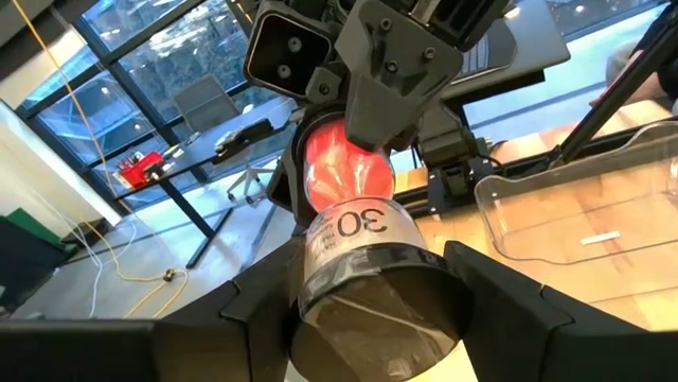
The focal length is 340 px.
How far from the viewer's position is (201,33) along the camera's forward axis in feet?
10.98

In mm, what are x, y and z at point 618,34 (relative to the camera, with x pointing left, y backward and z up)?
(-2275, -2796, 1319)

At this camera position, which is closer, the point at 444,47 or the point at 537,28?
the point at 444,47

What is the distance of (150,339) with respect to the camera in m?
0.04

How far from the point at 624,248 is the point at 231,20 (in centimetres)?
359.3

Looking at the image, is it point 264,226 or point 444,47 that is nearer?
point 444,47

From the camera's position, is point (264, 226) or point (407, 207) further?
point (264, 226)

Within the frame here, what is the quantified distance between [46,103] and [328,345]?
5293 millimetres

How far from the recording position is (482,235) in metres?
0.56

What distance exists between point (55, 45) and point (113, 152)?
124.6 centimetres

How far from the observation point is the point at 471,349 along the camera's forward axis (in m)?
0.09

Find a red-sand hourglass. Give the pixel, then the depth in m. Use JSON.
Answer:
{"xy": [350, 202], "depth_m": 0.109}

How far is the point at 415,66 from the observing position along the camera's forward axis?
0.539ft

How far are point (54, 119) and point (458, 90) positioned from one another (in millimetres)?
4956

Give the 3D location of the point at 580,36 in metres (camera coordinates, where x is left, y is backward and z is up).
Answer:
(-2.122, -3.025, 1.409)

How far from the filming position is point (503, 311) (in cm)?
7.2

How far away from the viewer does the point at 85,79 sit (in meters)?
3.73

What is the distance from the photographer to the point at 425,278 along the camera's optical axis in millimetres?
78
